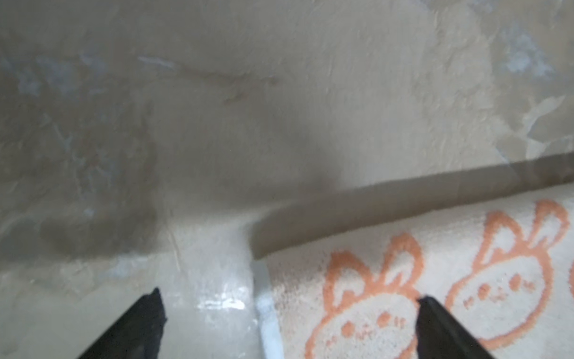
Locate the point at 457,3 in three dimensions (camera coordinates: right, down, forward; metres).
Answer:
(0.061, -0.058, 0.105)

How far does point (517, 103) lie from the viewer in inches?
4.74

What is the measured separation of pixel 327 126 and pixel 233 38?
0.042 meters

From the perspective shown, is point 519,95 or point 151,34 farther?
point 519,95

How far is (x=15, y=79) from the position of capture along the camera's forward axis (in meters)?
0.093

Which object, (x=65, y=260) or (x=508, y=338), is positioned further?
(x=508, y=338)

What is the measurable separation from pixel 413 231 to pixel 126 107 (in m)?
0.110

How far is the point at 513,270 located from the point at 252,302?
0.362 ft

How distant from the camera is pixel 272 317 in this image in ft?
0.411

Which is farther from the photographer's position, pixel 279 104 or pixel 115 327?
pixel 279 104

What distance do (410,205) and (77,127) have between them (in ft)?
0.394

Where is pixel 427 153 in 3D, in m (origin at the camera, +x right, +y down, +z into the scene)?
(0.053, -0.010, 0.121)

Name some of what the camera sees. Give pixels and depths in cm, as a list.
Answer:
- towel (540, 303): 14.9 cm

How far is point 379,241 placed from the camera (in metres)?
0.125

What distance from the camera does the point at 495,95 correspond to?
0.118 m

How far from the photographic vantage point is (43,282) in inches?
4.47

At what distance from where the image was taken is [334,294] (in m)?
0.126

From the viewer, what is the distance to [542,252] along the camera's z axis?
14.0cm
